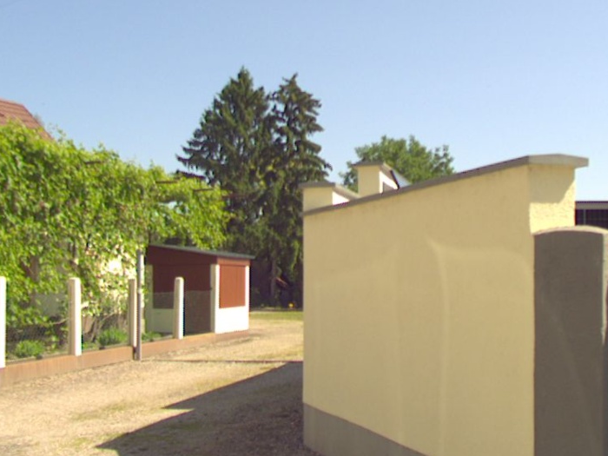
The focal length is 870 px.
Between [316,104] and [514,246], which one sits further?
[316,104]

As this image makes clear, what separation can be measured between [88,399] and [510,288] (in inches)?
296

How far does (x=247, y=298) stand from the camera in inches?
872

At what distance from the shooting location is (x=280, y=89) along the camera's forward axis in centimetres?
6534

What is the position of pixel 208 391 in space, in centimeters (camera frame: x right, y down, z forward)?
(-129, 214, 1154)

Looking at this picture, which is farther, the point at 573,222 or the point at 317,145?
the point at 317,145

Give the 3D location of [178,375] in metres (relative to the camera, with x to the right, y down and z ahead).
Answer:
(-1.95, 2.23, 13.31)

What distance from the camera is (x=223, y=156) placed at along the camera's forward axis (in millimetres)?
66301

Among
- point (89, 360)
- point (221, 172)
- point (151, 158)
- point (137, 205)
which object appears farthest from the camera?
point (221, 172)

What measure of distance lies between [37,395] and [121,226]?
336 inches

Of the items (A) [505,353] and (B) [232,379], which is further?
(B) [232,379]

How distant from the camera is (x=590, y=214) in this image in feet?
13.8

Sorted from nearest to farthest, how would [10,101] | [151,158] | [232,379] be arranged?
[232,379], [151,158], [10,101]

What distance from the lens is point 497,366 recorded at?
4657 mm

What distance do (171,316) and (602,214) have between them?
1669 centimetres

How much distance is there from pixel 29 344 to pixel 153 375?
2574 mm

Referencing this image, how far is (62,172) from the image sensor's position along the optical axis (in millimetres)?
16937

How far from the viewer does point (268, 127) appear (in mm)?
64125

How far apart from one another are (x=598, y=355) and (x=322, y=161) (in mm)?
60781

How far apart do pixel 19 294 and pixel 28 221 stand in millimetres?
1613

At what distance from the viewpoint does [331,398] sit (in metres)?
10.4

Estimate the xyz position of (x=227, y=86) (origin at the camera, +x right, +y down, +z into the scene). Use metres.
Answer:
(-5.79, -10.28, 65.37)

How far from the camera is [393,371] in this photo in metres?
5.94
